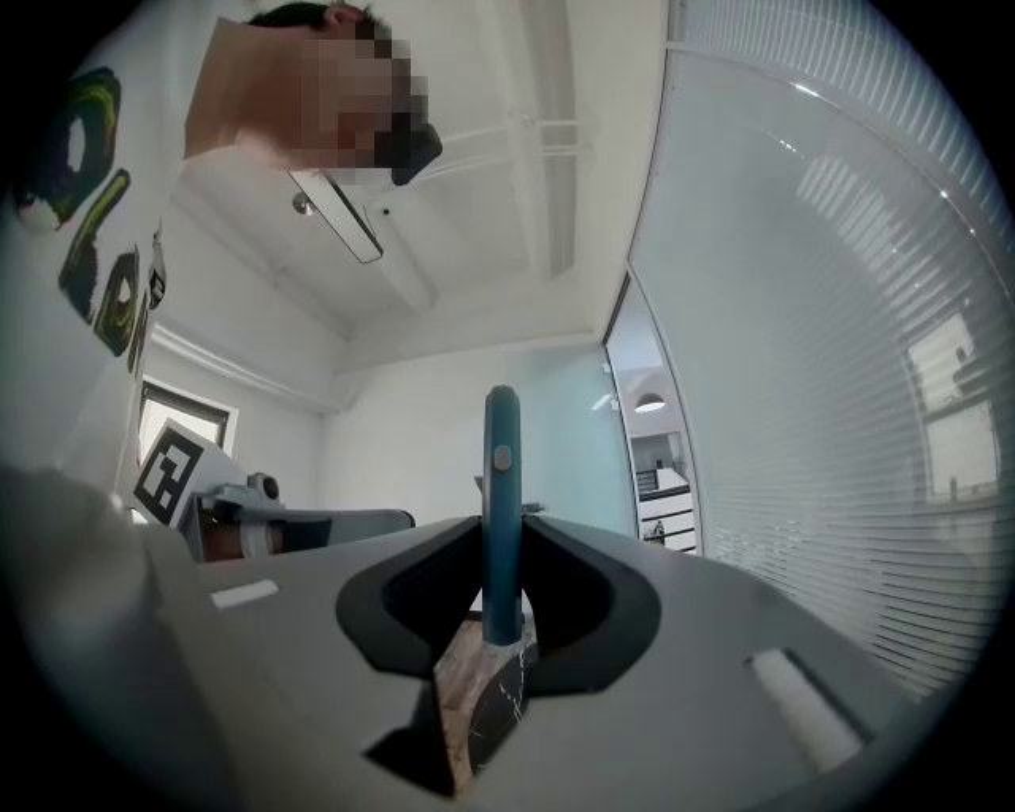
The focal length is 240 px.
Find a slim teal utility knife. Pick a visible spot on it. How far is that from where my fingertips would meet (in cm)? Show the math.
Where the fingertips would meet: at (492, 512), depth ≈ 10.7 cm
Slim teal utility knife: at (501, 509), depth ≈ 9.2 cm
Ahead = object depth - fingertip depth = 9.2 - 10.7 = -1.5 cm
Right of the fingertips ≈ 0.5 cm
Down from the fingertips ≈ -0.9 cm
Straight-line distance = √(ahead² + right² + down²) = √((-1.5)² + 0.5² + (-0.9)²) = 1.8 cm
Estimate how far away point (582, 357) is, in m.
2.12
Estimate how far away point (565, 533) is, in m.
0.08
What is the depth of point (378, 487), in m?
2.08
